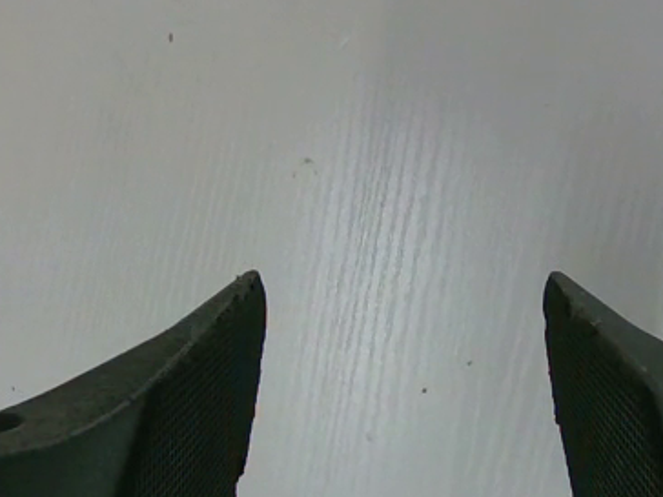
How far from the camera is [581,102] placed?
0.238 meters

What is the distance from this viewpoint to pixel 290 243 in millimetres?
287

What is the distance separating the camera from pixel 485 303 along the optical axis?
256 millimetres

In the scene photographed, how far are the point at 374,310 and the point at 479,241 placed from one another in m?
0.049

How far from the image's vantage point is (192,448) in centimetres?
10.3

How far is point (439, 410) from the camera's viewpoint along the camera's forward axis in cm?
26.6

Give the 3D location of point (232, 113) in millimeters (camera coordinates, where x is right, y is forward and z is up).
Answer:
(-40, 295, 56)

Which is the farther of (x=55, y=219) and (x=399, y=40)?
(x=55, y=219)

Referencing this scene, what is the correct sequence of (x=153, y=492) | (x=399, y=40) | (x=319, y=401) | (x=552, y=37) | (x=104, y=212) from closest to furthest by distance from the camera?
1. (x=153, y=492)
2. (x=552, y=37)
3. (x=399, y=40)
4. (x=319, y=401)
5. (x=104, y=212)

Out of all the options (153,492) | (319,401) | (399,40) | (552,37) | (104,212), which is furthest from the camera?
(104,212)

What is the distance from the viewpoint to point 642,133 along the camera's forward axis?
0.231 m

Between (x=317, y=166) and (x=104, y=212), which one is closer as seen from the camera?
(x=317, y=166)

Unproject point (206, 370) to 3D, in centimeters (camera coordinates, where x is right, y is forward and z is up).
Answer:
(-1.8, 10.9, -1.8)

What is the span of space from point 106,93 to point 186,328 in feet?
0.760

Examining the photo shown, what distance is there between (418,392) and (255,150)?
11.5cm

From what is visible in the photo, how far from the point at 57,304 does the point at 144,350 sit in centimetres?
24.7

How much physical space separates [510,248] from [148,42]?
0.178 m

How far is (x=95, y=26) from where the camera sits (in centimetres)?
32.1

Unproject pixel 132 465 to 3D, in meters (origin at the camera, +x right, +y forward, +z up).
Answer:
(-0.021, 0.082, -0.023)

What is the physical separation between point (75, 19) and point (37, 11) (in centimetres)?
2.2

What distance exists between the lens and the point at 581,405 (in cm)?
11.3

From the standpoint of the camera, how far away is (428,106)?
261mm
